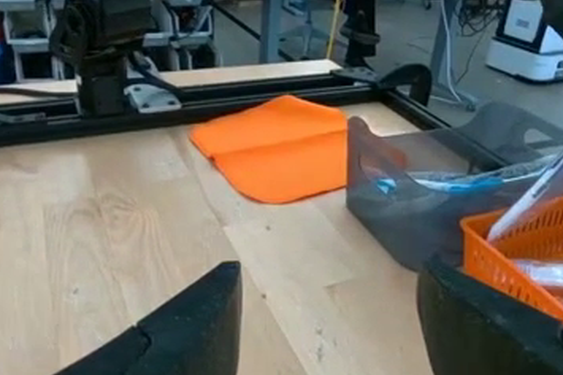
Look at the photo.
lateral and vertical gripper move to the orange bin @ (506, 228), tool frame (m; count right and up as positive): [0.163, -0.106]
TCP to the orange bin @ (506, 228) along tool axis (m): 0.261
